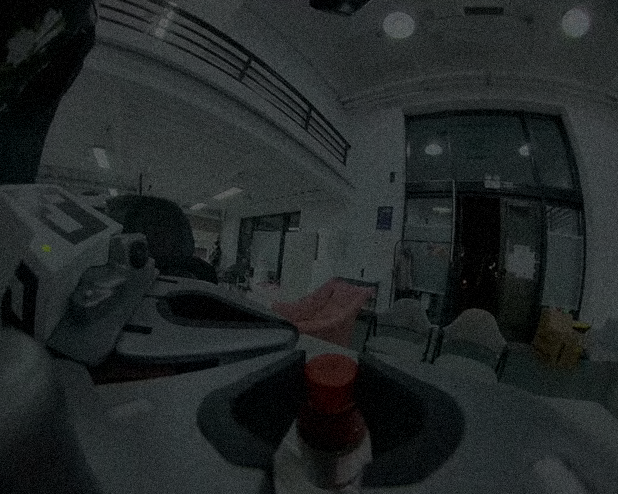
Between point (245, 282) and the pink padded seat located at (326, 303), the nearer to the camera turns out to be the pink padded seat located at (326, 303).
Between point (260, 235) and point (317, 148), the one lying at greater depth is point (260, 235).
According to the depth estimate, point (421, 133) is 3.12 m from the camera.
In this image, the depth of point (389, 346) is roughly 1.22 m.
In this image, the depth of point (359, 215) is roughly 3.53 m.
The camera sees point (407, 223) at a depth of 3.18 m.
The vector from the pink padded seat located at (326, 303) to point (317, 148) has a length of 2.26 m.
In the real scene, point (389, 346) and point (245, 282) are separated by 5.14 m, point to point.
